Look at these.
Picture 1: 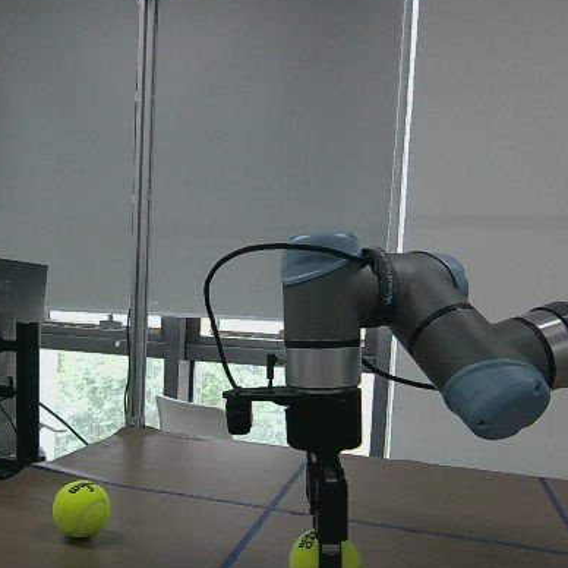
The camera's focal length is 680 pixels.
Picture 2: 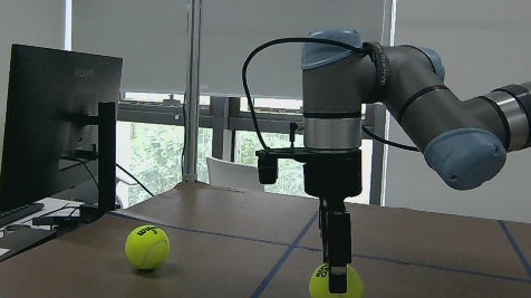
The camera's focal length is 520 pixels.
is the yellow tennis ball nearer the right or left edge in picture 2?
Left
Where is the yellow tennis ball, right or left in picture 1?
Left
